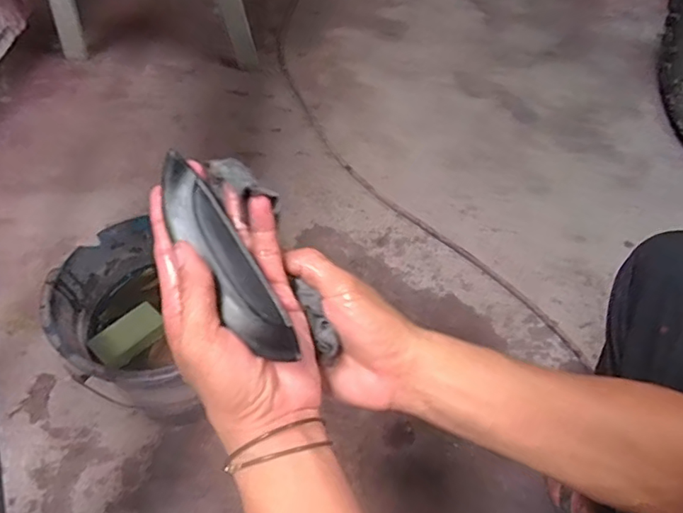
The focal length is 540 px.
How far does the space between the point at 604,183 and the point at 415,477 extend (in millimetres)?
834

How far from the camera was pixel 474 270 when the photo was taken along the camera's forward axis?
1.038 meters

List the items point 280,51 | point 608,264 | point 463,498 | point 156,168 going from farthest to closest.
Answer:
1. point 280,51
2. point 156,168
3. point 608,264
4. point 463,498

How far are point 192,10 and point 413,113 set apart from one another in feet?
2.474

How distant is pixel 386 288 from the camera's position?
0.989m

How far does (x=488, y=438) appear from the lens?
37.4 centimetres

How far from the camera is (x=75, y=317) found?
0.754 metres

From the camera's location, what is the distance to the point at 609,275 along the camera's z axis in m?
1.052

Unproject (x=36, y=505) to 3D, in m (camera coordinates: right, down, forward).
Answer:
(-0.418, 0.341, 0.755)

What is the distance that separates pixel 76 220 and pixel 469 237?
2.603ft

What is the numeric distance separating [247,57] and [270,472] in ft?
4.247

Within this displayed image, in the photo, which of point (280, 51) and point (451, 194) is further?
point (280, 51)

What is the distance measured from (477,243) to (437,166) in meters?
0.248

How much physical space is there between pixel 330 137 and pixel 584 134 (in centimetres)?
63.4

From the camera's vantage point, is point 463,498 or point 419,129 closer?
point 463,498

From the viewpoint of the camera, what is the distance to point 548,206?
1.156 metres

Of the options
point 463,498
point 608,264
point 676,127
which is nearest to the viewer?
point 463,498

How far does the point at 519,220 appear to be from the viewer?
3.692 ft

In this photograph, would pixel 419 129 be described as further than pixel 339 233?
Yes

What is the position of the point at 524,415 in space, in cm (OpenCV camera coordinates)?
(12.5, 10.9, 36.2)

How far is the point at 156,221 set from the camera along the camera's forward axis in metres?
0.373

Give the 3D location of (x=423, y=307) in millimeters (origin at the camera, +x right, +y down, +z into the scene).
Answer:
(150, 94, 973)

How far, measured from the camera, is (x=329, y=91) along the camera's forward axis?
53.09 inches
